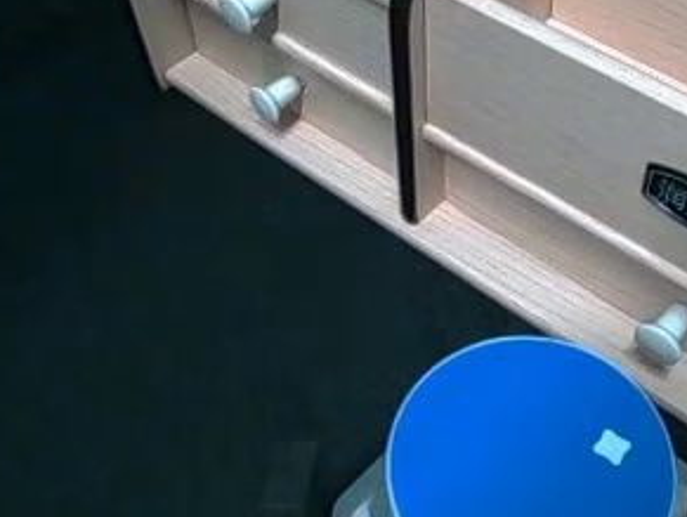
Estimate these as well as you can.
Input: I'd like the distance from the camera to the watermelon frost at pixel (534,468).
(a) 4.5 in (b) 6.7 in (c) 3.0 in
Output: b
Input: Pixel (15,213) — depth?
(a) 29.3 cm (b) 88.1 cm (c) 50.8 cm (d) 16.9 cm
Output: a
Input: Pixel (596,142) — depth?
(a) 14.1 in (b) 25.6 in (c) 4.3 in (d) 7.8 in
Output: d
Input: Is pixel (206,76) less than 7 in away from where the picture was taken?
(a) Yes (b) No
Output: b
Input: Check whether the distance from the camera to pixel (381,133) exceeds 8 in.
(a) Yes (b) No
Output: a
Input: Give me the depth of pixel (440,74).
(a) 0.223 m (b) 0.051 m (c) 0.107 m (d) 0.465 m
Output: a
